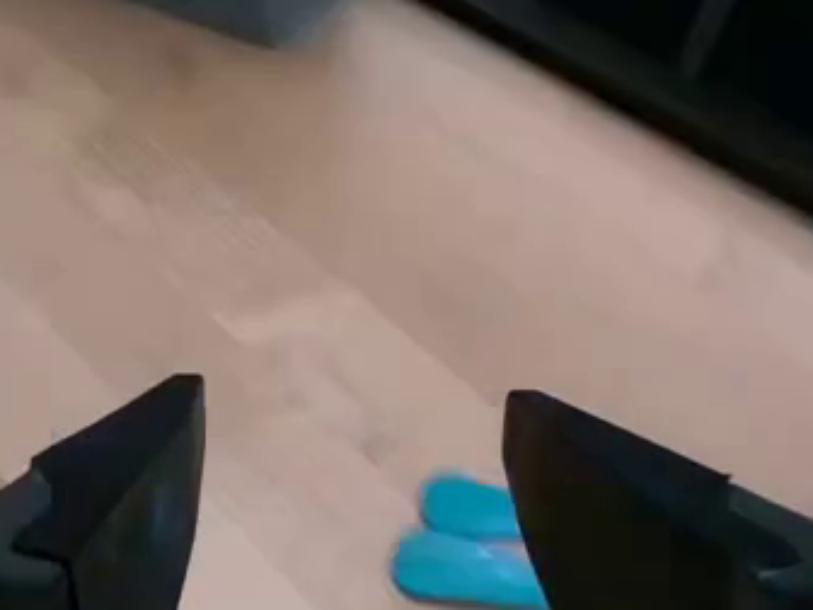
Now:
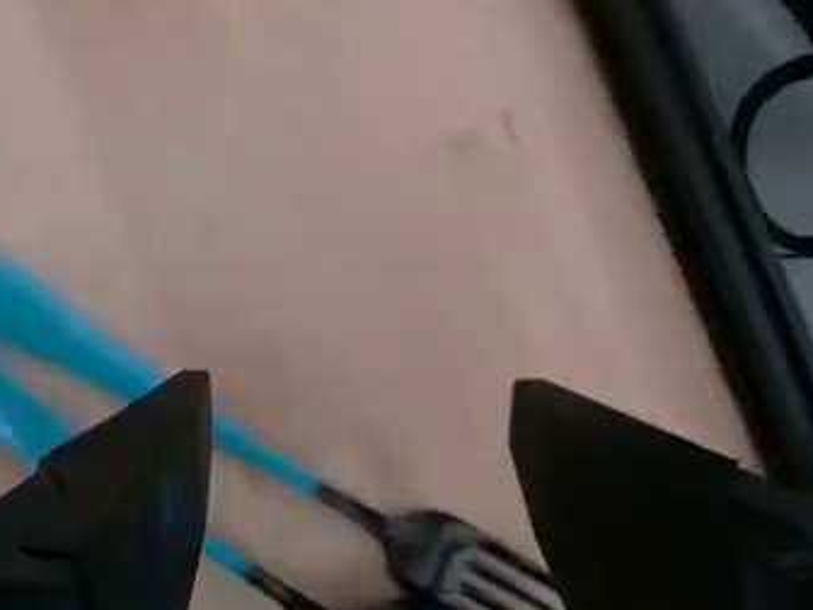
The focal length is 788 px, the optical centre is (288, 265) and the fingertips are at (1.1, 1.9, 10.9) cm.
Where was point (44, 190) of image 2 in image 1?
[451, 418]
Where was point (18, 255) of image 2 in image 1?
[459, 469]
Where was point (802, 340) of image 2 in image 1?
out of view
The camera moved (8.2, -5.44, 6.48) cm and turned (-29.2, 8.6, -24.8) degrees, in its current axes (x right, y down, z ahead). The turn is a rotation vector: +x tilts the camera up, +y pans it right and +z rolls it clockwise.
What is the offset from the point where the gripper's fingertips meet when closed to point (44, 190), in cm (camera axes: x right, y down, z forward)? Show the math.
Same point in image 1: (451, 418)
Lens distortion: small
Corrected for the turn = (451, 418) rotated by (29.2, -8.6, 24.8) degrees = (342, 49)
Parallax in x = 342 − 44 = 298 px
Pixels from centre = 342 − 288 = 54 px
Depth = (focal length × move right − pixels from centre × move ahead) ÷ parallax = (788 × 8.2 − 54 × 6.48) ÷ 298 = (6461.6 − 349.92) ÷ 298 = 6111.68 ÷ 298 = 20.5 cm
Right of the camera = (x − centre x) × depth ÷ focal length = (44 − 288) × 20.5 ÷ 788 = -6.3 cm
Down from the camera = (y − centre y) × depth ÷ focal length = (190 − 265) × 20.5 ÷ 788 = -2.0 cm
From the fingertips = (right, down, depth) − fingertips = (-6.3, -2.0, 20.5) − (1.1, 1.9, 10.9) = (-7.4, -3.9, 9.6) cm
Would the fingertips close on that exact spot? no
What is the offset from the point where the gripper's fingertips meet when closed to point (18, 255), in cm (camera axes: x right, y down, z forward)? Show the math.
Same point in image 1: (459, 469)
Lens distortion: small
Corrected for the turn = (459, 469) rotated by (29.2, -8.6, 24.8) degrees = (326, 97)
Parallax in x = 326 − 18 = 308 px
Pixels from centre = 326 − 288 = 38 px
Depth = (focal length × move right − pixels from centre × move ahead) ÷ parallax = (788 × 8.2 − 38 × 6.48) ÷ 308 = (6461.6 − 246.24) ÷ 308 = 6215.36 ÷ 308 = 20.2 cm
Right of the camera = (x − centre x) × depth ÷ focal length = (18 − 288) × 20.2 ÷ 788 = -6.9 cm
Down from the camera = (y − centre y) × depth ÷ focal length = (255 − 265) × 20.2 ÷ 788 = -0.3 cm
From the fingertips = (right, down, depth) − fingertips = (-6.9, -0.3, 20.2) − (1.1, 1.9, 10.9) = (-8.0, -2.2, 9.3) cm
Would the fingertips close on that exact spot? no
